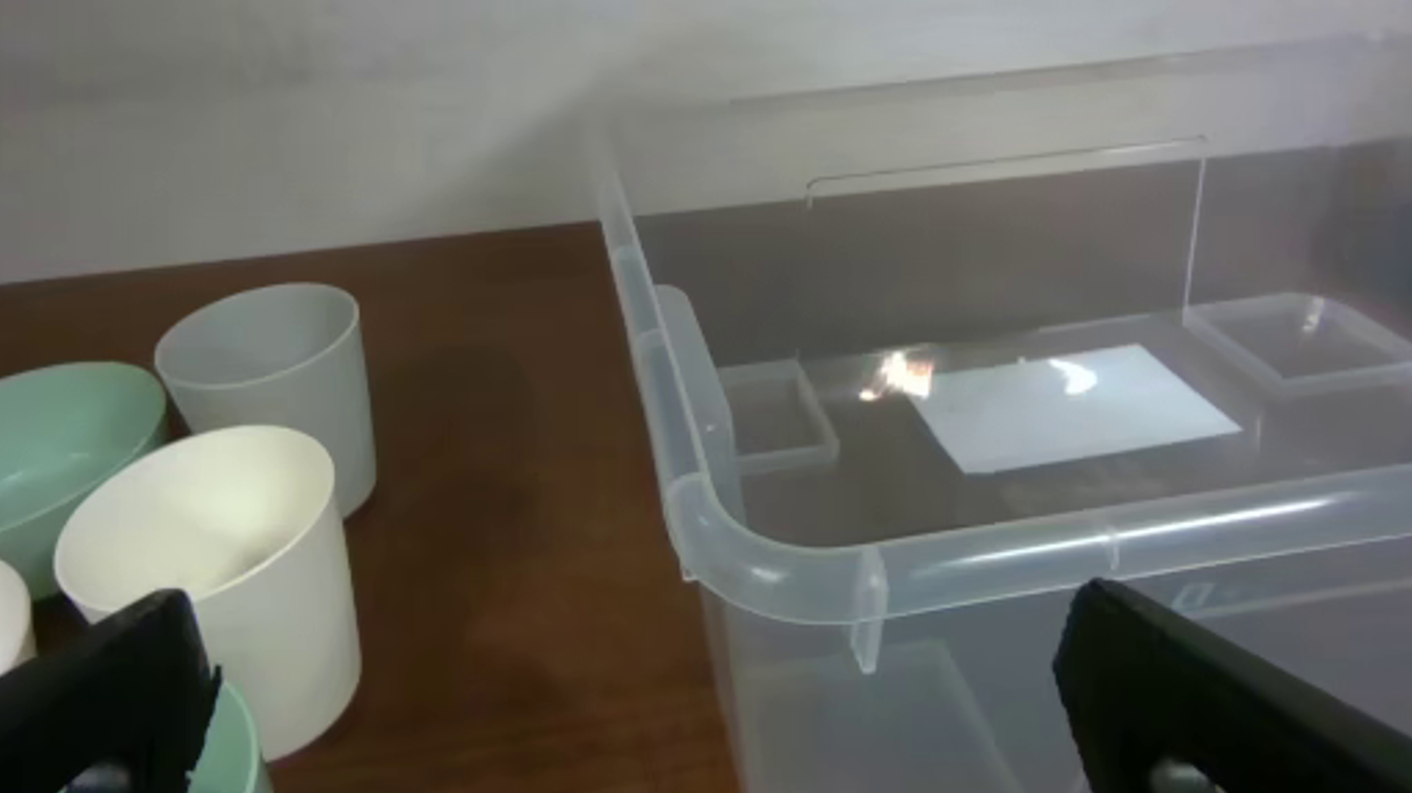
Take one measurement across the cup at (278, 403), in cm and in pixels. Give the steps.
True size ≈ 6.5 cm
Opposite edges: (184, 415), (365, 394)
Size in the image = √((365 − 184)² + (415 − 394)²) = 182 px
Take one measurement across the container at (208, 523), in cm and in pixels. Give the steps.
True size ≈ 9.0 cm
Opposite edges: (125, 471), (357, 649)
Size in the image = √((357 − 125)² + (649 − 471)²) = 292 px
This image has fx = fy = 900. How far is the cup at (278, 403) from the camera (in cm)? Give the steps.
Depth = focal length × true size ÷ size in the image = 900 × 6.5 ÷ 182 = 32.1 cm
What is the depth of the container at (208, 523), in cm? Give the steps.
Depth = focal length × true size ÷ size in the image = 900 × 9.0 ÷ 292 = 27.7 cm
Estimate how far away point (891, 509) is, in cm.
35.0
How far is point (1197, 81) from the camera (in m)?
0.398
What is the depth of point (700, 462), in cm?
16.8
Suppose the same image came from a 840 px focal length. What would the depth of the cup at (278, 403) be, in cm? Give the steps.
Depth = focal length × true size ÷ size in the image = 840 × 6.5 ÷ 182 = 30.0 cm
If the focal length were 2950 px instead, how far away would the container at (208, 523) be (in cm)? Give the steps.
Depth = focal length × true size ÷ size in the image = 2950 × 9.0 ÷ 292 = 90.9 cm
